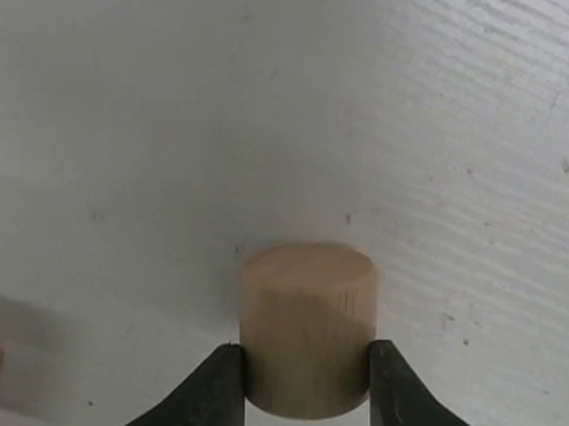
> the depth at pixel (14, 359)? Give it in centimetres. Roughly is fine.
Estimated at 18 cm.
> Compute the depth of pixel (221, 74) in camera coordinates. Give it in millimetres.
I'd estimate 152 mm.
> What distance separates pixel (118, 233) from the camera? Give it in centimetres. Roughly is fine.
The camera is 16 cm from pixel (118, 233).
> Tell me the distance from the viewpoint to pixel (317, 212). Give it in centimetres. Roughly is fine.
Its depth is about 16 cm.
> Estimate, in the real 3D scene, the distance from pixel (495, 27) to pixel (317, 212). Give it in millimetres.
They're about 55 mm apart.
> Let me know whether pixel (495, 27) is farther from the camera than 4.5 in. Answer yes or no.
yes
